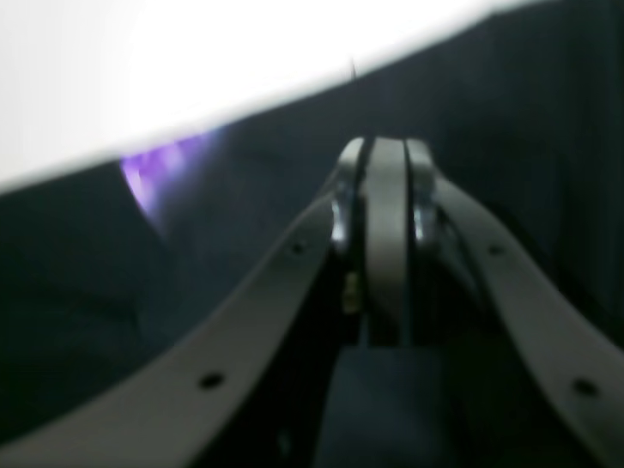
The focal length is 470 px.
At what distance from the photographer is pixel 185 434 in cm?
5.4

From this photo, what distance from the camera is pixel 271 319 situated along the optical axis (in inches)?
2.82

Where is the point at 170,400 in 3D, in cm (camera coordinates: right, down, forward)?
(-1.6, 1.9, 5.9)

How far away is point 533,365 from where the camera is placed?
57 millimetres

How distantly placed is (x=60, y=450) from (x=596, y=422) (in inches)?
2.23

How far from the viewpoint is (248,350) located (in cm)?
6.6

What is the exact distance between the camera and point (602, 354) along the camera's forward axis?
57 mm

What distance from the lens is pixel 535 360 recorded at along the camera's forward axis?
58 mm

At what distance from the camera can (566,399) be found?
0.170ft

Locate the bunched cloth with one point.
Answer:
[548, 121]

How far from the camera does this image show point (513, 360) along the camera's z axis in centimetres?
6.1

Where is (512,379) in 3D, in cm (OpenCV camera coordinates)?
(2.8, 2.0, 6.3)
